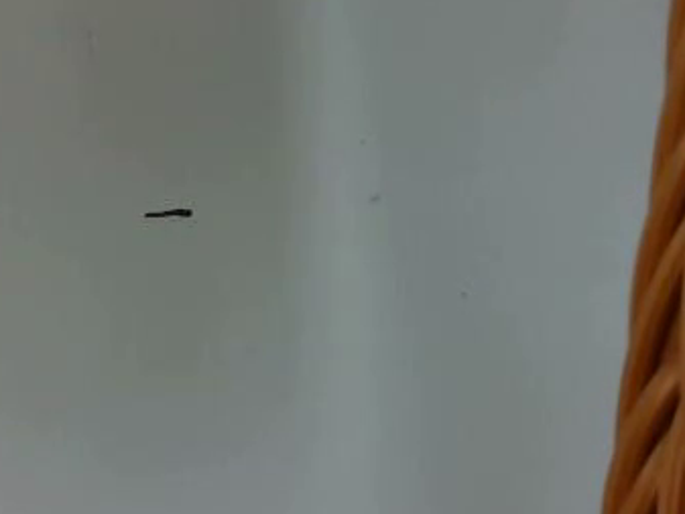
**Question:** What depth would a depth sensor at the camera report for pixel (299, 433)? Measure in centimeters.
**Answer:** 38.6

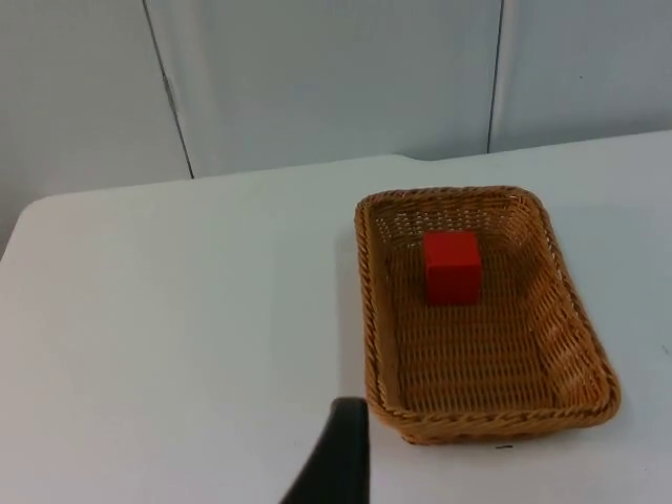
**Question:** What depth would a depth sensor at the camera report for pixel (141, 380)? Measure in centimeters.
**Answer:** 60.1

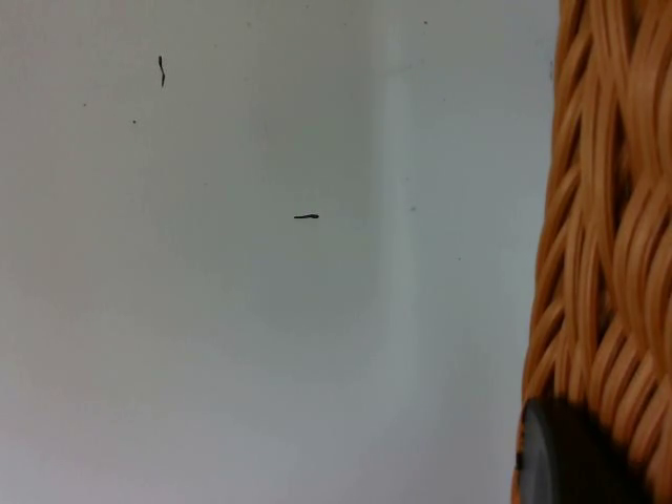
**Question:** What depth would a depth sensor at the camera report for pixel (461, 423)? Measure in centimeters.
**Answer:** 42.5

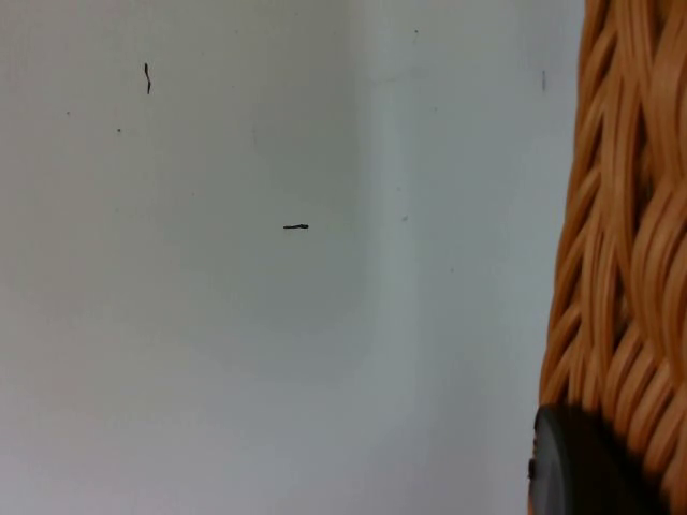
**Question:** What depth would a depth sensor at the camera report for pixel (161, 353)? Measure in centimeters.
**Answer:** 33.4

